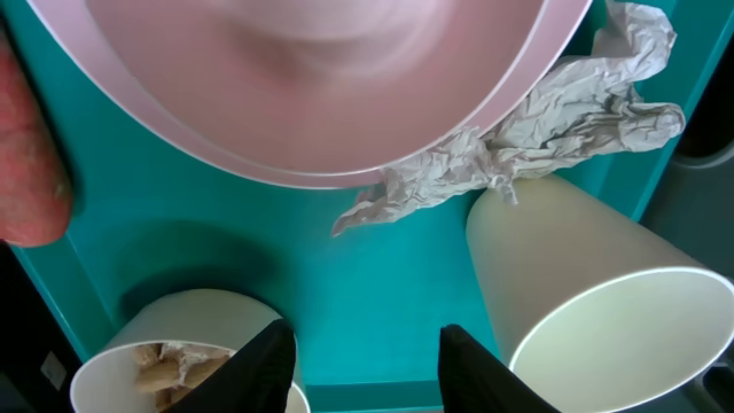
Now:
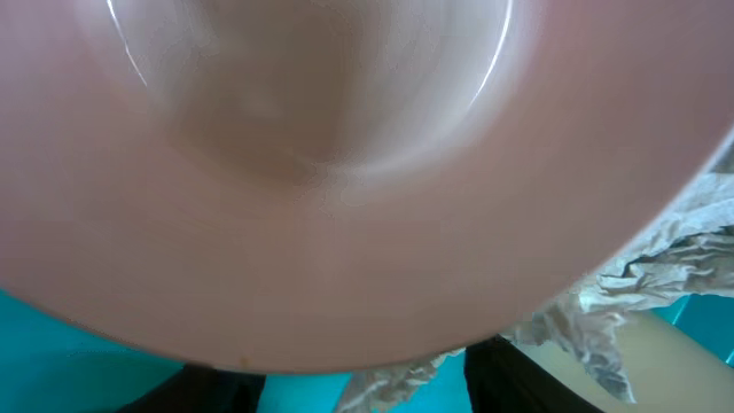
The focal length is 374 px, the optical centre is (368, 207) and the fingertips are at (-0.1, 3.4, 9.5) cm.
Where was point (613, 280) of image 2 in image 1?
[533, 151]
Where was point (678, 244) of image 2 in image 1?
[577, 123]
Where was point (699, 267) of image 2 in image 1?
[586, 136]
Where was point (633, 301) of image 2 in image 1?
[545, 164]
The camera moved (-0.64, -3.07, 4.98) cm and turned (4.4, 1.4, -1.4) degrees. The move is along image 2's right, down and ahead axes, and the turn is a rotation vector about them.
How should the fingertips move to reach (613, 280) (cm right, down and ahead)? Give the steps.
In image 1: (533, 151)
Lens distortion: small
Corrected for the turn = (533, 151) rotated by (-4.4, -1.4, 1.4) degrees = (522, 184)
Disparity in y = 184 - 280 = -96 px
Pixels from centre = 184 - 207 = -23 px
Depth = (focal length × move down - pixels from centre × move ahead) / disparity = (374 × (-3.07) - (-23) × 4.98) / (-96) = (-1148.18 - (-114.54)) / (-96) = -1033.64 / (-96) = 10.8 cm
Right of the camera = (x - centre x) × depth / focal length = (613 - 368) × 10.8 / 374 = 7.1 cm
Down from the camera = (y - centre y) × depth / focal length = (280 - 207) × 10.8 / 374 = 2.1 cm
From the fingertips = (right, down, depth) - fingertips = (7.1, 2.1, 10.8) - (-0.1, 3.4, 9.5) = (7.2, -1.3, 1.3) cm
Between the fingers? no
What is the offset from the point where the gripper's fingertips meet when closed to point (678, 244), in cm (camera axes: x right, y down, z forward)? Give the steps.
In image 1: (577, 123)
Lens distortion: small
Corrected for the turn = (577, 123) rotated by (-4.4, -1.4, 1.4) degrees = (564, 158)
Disparity in x = 564 - 678 = -114 px
Pixels from centre = 564 - 368 = 196 px
Depth = (focal length × move right - pixels from centre × move ahead) / disparity = (374 × (-0.64) - 196 × 4.98) / (-114) = (-239.36 - 976.08) / (-114) = -1215.44 / (-114) = 10.7 cm
Right of the camera = (x - centre x) × depth / focal length = (678 - 368) × 10.7 / 374 = 8.9 cm
Down from the camera = (y - centre y) × depth / focal length = (244 - 207) × 10.7 / 374 = 1.1 cm
From the fingertips = (right, down, depth) - fingertips = (8.9, 1.1, 10.7) - (-0.1, 3.4, 9.5) = (9.0, -2.3, 1.2) cm
Between the fingers? no
